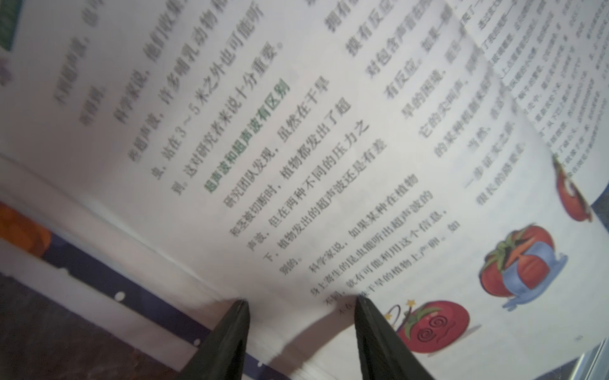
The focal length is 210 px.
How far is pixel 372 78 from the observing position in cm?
6.5

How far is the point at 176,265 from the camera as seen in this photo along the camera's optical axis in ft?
0.289

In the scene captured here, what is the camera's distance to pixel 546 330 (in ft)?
0.333

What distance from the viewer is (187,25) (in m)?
0.061

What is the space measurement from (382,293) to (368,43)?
89mm

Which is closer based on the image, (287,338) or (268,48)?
(268,48)

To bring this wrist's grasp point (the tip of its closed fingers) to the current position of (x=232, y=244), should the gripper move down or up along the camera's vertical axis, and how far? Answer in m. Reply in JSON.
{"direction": "up", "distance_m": 0.030}

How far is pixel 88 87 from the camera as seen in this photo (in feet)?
0.215

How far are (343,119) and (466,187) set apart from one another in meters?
0.050

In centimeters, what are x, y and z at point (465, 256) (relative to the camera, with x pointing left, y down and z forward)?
(-6.6, 2.6, 8.6)

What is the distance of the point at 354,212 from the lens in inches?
3.08

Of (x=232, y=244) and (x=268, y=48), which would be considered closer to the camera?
(x=268, y=48)

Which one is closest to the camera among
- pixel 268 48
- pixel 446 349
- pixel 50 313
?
pixel 268 48

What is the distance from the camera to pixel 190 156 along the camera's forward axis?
0.231 ft

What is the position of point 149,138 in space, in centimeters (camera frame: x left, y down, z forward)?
(5.1, -1.6, 7.1)

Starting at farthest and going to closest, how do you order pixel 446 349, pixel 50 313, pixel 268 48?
pixel 446 349 → pixel 50 313 → pixel 268 48

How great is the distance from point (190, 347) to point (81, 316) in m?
0.043

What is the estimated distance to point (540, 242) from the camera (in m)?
0.086

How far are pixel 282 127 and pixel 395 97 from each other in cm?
3.7

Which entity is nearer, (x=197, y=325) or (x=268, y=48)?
(x=268, y=48)

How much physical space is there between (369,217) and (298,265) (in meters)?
0.034

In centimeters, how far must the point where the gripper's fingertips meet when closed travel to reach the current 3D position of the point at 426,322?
5.8

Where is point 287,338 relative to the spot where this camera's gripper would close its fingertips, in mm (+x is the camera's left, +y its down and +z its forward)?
(7, 14, 3)

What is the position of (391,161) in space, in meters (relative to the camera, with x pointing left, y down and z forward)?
(-0.030, -0.008, 0.072)

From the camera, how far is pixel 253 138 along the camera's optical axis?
0.224 ft

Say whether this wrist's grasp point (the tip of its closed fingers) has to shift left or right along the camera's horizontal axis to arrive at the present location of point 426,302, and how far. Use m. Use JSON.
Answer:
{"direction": "right", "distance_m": 0.054}
